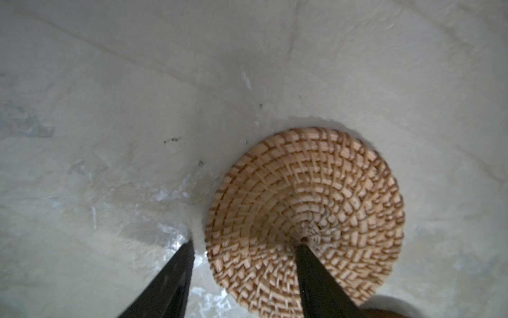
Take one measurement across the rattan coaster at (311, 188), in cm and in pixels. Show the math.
True span ≈ 10.6 cm
Edge pixels: (206, 242), (402, 200)
Apparent span = √((402 − 206)² + (242 − 200)²) = 200 px
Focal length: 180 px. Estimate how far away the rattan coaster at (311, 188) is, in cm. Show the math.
Distance = focal length × true span / apparent span = 180 × 10.6 / 200 = 9.5 cm
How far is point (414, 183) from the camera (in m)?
0.097
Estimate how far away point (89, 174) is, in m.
0.091
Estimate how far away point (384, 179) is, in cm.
9.2
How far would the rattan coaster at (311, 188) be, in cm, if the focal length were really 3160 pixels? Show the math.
Distance = focal length × true span / apparent span = 3160 × 10.6 / 200 = 167.5 cm
